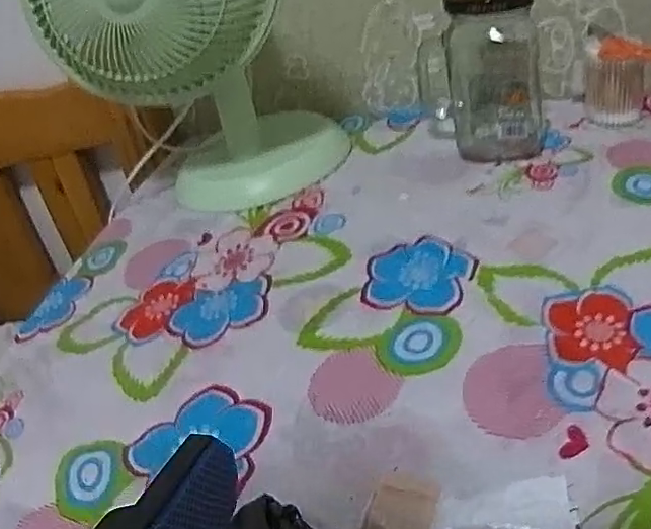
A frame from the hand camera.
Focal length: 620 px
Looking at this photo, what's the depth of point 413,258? about 414 mm
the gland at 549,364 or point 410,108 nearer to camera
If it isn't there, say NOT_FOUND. NOT_FOUND
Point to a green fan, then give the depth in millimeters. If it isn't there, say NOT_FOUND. 155,19, 411 mm
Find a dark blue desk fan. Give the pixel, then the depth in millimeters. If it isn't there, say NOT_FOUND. NOT_FOUND
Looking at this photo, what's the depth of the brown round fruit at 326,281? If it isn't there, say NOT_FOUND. NOT_FOUND
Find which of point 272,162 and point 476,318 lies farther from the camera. point 272,162
